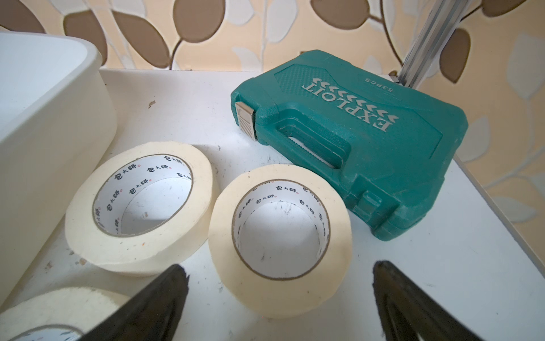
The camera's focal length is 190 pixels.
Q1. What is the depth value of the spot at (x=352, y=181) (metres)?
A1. Its depth is about 0.168 m.

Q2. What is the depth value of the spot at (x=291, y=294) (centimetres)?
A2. 12.7 cm or so.

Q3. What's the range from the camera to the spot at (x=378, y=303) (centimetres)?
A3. It's about 9.4 cm away.

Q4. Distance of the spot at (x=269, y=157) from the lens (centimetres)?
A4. Roughly 24.7 cm from the viewpoint.

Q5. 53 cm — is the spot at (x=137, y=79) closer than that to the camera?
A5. yes

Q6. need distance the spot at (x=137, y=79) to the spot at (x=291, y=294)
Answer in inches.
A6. Around 16.2 in.

